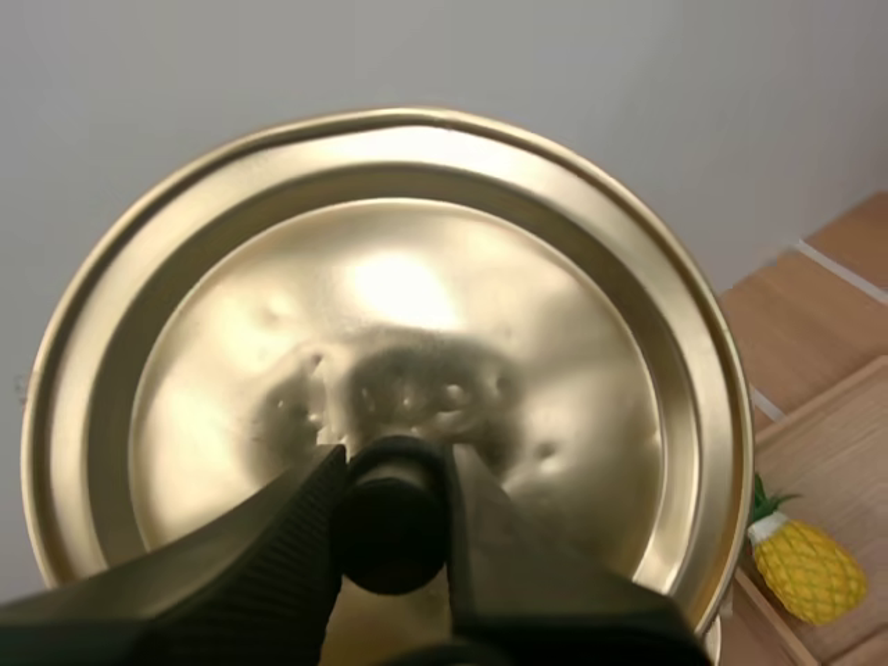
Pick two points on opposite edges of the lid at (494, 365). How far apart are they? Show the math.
Actual size ≈ 16.6 cm
Opposite edges: (47, 330), (744, 385)
Size in the image = √((744 − 47)² + (385 − 330)²) = 699 px
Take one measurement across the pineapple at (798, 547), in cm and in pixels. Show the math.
Actual size ≈ 6.5 cm
Opposite edges: (764, 579), (818, 529)
Size in the image = √((818 − 764)² + (579 − 529)²) = 74 px
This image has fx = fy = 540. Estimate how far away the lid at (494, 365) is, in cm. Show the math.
Distance from the camera = focal length × actual size ÷ size in the image = 540 × 16.6 ÷ 699 = 12.8 cm
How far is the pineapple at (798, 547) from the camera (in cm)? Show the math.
Distance from the camera = focal length × actual size ÷ size in the image = 540 × 6.5 ÷ 74 = 47.4 cm
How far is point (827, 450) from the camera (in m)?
0.509
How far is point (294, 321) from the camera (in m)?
0.135
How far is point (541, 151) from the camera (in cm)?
12.4
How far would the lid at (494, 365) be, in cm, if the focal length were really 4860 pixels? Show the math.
Distance from the camera = focal length × actual size ÷ size in the image = 4860 × 16.6 ÷ 699 = 115.4 cm
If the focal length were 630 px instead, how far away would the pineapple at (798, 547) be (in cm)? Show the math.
Distance from the camera = focal length × actual size ÷ size in the image = 630 × 6.5 ÷ 74 = 55.3 cm
